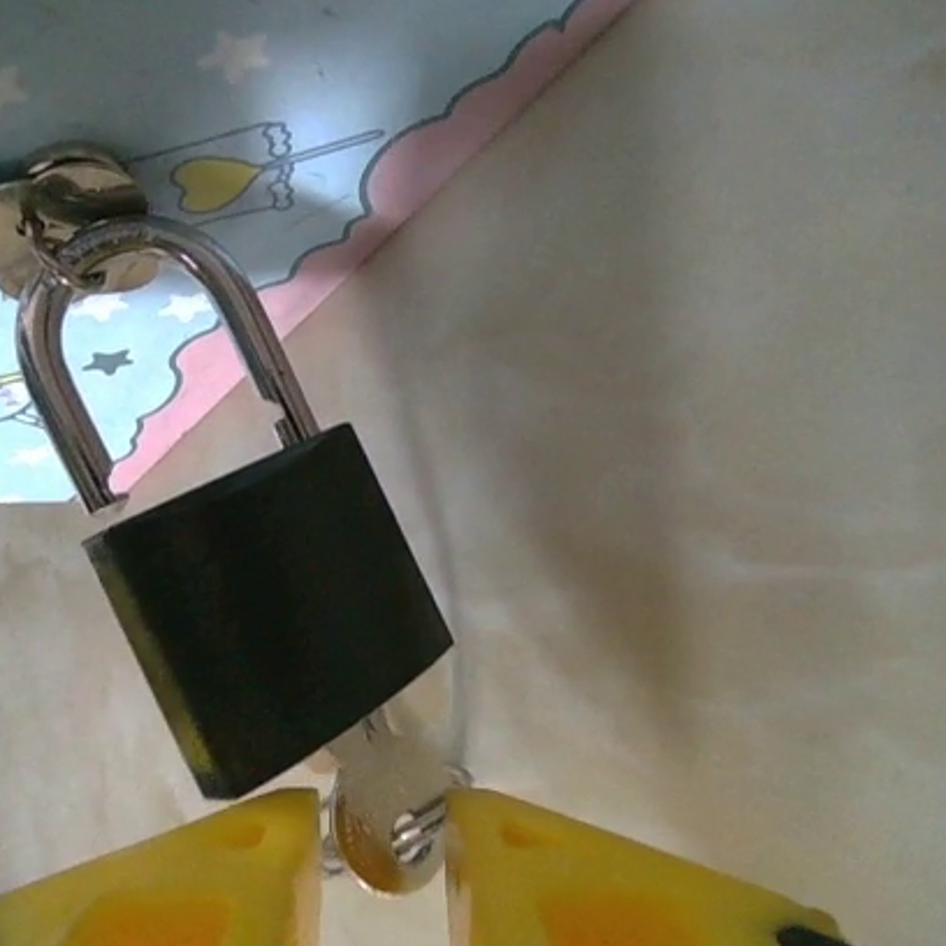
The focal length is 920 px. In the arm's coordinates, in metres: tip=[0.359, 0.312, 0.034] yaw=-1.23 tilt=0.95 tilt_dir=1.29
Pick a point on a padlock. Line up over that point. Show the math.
Padlock: at (272, 601)
Spot straight below the gripper: (389, 833)
Error right in the image ≈ -0.004 m
Error up in the image ≈ 0.024 m
Image right, in the arm's axes = (cos(yaw), sin(yaw)) = (cos(-1.23), sin(-1.23)) = (0.334, -0.942)
Image up, in the arm's axes = (-sin(yaw), cos(yaw)) = (0.942, 0.334)
Move = error right × image right + error up × image up = -0.004 × (0.334, -0.942) + 0.024 × (0.942, 0.334) = (0.021, 0.012) m
New position = tip + move = (0.359, 0.312) + (0.021, 0.012) = (0.380, 0.324) m
Length of the move = √(0.021² + 0.012²) = 0.024 m
Lined up before moving (within 0.02 m)? 0.024 ≥ 0.02, so no
